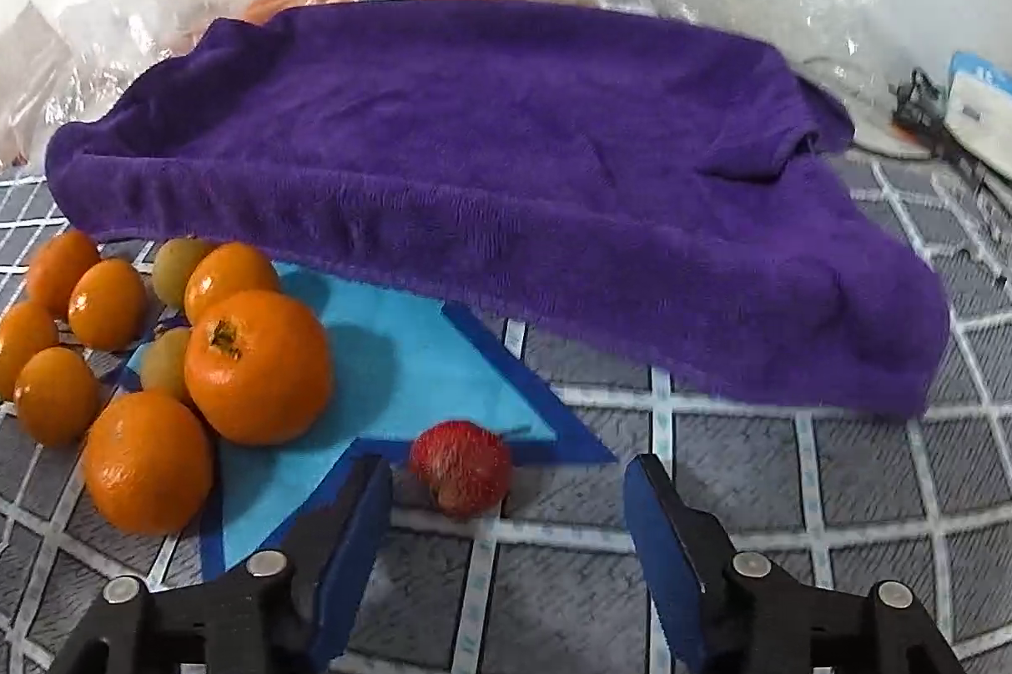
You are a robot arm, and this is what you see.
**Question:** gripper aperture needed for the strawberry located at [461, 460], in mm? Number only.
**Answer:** 21

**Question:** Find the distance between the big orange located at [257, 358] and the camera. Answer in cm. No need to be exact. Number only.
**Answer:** 11

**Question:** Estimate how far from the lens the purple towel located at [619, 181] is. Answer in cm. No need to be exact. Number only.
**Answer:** 19

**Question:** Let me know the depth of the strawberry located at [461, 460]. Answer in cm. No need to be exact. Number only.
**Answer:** 11

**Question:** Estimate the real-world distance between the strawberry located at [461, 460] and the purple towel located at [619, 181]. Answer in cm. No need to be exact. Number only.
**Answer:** 12

